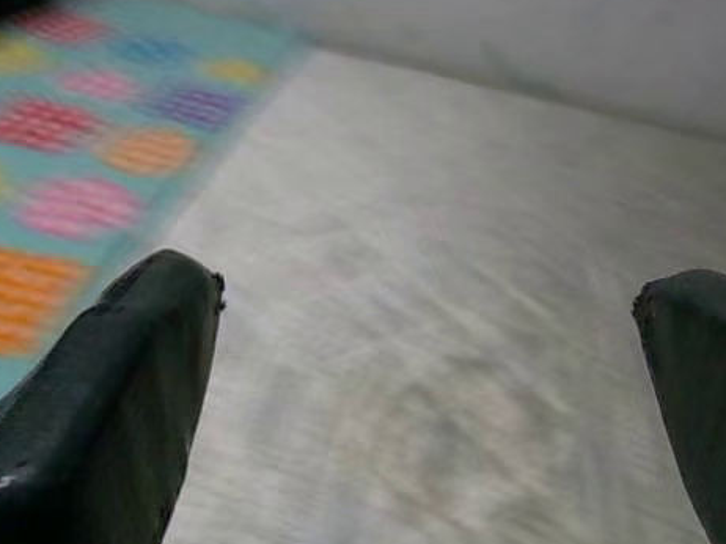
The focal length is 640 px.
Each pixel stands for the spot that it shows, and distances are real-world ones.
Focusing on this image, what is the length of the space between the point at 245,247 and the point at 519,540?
400mm

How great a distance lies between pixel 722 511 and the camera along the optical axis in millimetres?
81

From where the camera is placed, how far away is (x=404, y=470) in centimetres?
50.2

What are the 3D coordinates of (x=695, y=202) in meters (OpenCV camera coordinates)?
(0.519, -0.109, 0.989)

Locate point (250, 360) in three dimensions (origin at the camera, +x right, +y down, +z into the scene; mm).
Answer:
(-98, 78, 568)

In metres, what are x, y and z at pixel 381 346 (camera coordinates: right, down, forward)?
(0.017, 0.071, 0.611)

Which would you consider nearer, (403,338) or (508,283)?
(403,338)

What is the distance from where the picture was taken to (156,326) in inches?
2.93

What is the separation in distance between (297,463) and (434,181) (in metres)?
0.506

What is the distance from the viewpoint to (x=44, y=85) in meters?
0.913

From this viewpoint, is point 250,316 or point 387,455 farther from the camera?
point 250,316

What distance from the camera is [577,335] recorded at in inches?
26.47

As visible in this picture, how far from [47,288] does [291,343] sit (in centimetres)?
22.7

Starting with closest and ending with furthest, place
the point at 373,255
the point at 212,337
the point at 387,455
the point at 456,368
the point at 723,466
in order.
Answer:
the point at 723,466 < the point at 212,337 < the point at 387,455 < the point at 456,368 < the point at 373,255

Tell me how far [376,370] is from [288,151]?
0.411m

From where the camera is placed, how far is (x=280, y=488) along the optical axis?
18.60 inches

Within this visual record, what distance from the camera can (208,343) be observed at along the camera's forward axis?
98 millimetres

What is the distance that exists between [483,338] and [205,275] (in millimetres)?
572

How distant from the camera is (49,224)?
0.671 meters

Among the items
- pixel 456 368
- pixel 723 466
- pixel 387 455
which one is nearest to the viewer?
pixel 723 466

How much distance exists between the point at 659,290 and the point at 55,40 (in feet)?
3.769

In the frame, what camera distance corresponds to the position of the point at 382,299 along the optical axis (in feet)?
2.186
